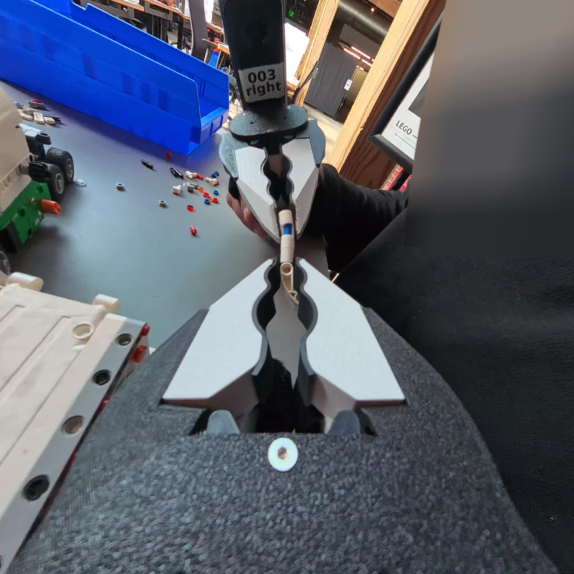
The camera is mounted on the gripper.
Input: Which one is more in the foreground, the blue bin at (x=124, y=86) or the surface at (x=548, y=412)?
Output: Out of the blue bin at (x=124, y=86) and the surface at (x=548, y=412), closest to the camera is the surface at (x=548, y=412).
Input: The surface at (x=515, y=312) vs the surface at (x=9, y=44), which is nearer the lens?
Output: Between the surface at (x=515, y=312) and the surface at (x=9, y=44), the one closer to the camera is the surface at (x=515, y=312).
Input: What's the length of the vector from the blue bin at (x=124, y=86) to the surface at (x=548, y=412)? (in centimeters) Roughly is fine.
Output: The estimated distance from the surface at (x=548, y=412) to the blue bin at (x=124, y=86) is 54 centimetres.
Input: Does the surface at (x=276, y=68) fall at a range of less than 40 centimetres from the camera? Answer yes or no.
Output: yes
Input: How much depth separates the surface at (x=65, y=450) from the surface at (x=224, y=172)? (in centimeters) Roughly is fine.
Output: The camera's distance to the surface at (x=224, y=172) is greater than its distance to the surface at (x=65, y=450) by 33 centimetres.
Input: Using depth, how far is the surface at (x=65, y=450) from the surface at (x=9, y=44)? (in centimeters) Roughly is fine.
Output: Straight-line distance, the surface at (x=65, y=450) to the surface at (x=9, y=44): 51 centimetres.
